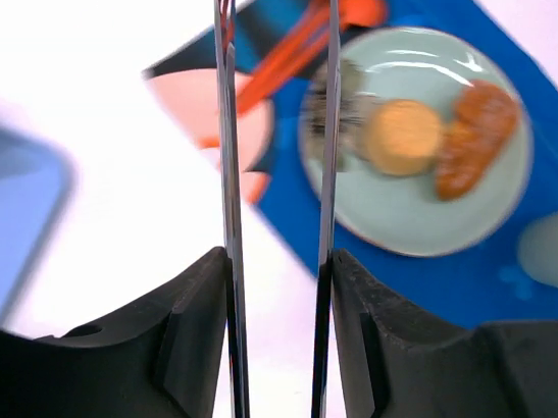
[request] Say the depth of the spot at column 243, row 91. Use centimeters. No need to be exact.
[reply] 35
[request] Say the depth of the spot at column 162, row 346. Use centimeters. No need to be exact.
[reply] 8
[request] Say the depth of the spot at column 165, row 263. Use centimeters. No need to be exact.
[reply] 33
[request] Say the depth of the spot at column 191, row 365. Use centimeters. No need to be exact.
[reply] 10
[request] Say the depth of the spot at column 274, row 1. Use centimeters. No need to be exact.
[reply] 36
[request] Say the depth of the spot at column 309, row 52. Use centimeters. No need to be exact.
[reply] 35
